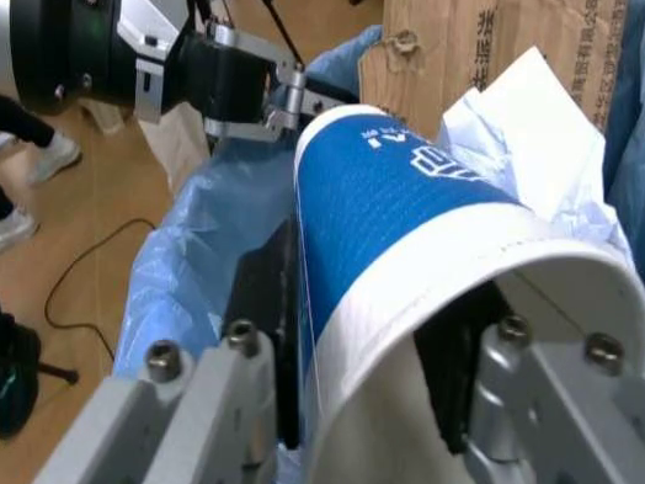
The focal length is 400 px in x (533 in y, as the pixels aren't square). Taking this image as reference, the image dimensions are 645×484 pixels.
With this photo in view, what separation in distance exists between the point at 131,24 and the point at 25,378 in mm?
1290

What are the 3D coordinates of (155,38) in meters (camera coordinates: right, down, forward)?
(-0.113, -0.103, 0.263)

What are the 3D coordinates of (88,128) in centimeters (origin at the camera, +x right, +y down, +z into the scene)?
(-117.2, -42.4, 192.8)

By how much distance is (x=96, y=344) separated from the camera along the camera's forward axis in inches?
48.64

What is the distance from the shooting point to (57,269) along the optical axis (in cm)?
146.0

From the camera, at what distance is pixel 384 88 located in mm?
275

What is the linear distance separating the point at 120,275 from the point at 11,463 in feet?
1.681

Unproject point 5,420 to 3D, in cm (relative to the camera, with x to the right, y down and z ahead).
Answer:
(-94.4, 39.9, 113.3)

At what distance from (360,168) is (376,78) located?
15.5cm

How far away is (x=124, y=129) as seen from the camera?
6.054 feet

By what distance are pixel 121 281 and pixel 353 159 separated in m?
1.404

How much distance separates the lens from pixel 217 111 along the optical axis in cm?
27.8

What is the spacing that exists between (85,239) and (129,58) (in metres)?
1.484

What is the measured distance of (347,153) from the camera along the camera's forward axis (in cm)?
15.3

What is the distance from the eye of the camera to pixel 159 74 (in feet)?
0.873

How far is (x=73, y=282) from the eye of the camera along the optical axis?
1401mm

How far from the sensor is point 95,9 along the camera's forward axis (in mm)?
251
